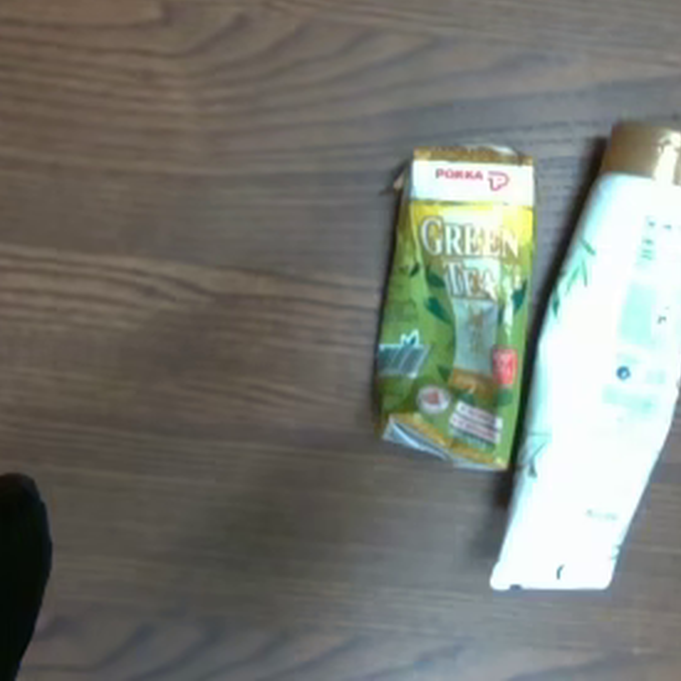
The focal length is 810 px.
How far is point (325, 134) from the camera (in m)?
0.384
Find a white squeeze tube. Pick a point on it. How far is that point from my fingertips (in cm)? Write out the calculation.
Where the fingertips would meet: pixel (448, 523), depth ≈ 9.5 cm
White squeeze tube: pixel (615, 330), depth ≈ 35.0 cm
Ahead = object depth - fingertip depth = 35.0 - 9.5 = 25.5 cm
Right of the fingertips ≈ 7.0 cm
Down from the fingertips ≈ 0.6 cm
Distance = sqrt(ahead^2 + right^2 + down^2) = sqrt(25.5^2 + 7.0^2 + 0.6^2) = 26.5 cm
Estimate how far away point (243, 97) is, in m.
0.382
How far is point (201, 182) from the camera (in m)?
0.377
